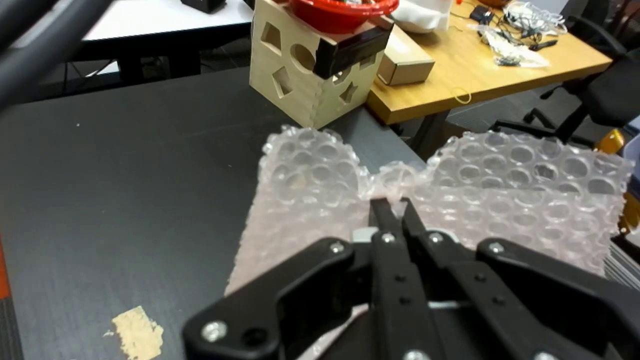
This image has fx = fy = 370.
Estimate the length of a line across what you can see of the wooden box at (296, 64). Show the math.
True size: about 19.1 cm
Endpoints: (251, 57), (374, 77)
Size in the image = sqrt((374 - 251)^2 + (77 - 57)^2) = 125 px
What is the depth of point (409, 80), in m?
0.642
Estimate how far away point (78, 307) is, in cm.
31.7
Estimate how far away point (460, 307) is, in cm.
9.4
